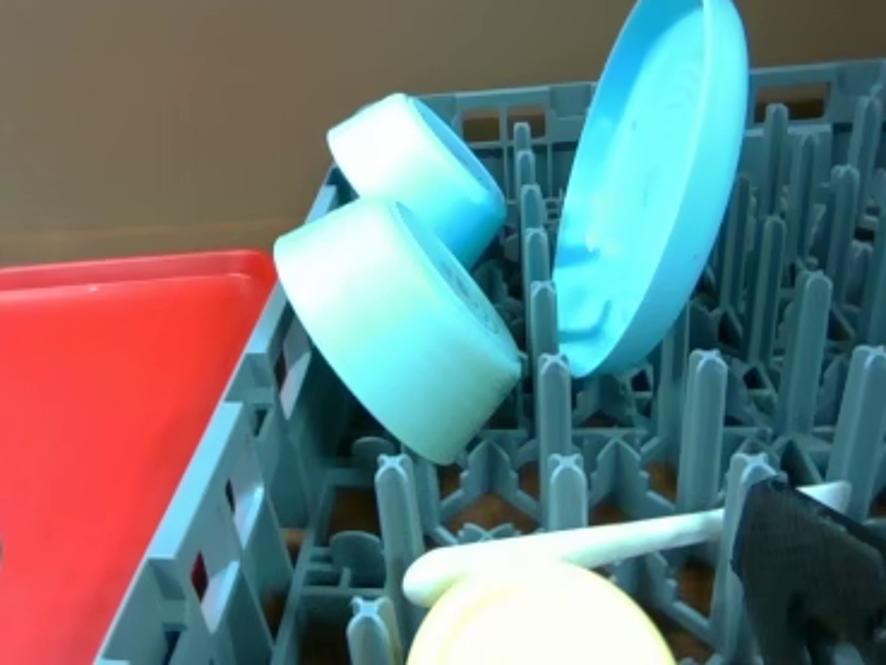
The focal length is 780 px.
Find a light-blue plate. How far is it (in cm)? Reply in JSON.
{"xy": [671, 222], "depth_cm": 27.9}
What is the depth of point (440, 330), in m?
0.28
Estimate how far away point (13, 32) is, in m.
0.61
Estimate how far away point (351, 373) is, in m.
0.28
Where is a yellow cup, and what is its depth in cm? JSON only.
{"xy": [536, 613], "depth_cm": 16.7}
